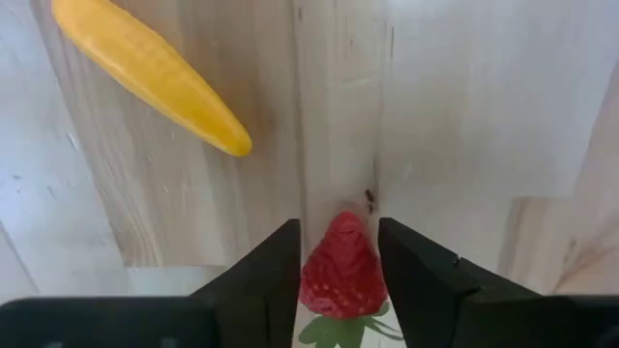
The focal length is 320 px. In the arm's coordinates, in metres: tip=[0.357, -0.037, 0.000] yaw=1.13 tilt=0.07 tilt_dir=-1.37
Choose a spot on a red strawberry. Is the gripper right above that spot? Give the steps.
Red strawberry: pixel (338, 269)
Spot straight below the gripper: (340, 229)
Offset right in the image ≈ -0.001 m
Offset up in the image ≈ -0.007 m
Image right, in the arm's axes = (cos(yaw), sin(yaw)) = (cos(1.13), sin(1.13)) = (0.427, 0.904)
Image up, in the arm's axes = (-sin(yaw), cos(yaw)) = (-0.904, 0.427)
Move = offset right · image right + offset up · image up = -0.001 · (0.427, 0.904) + (-0.007) · (-0.904, 0.427) = (0.006, -0.004) m
Goal = tip + move = (0.357, -0.037) + (0.006, -0.004) = (0.363, -0.041) m
Length of the move = √(0.006² + (-0.004)²) = 0.007 m
Lined up (within 0.02 m)? 0.007 < 0.02, so yes
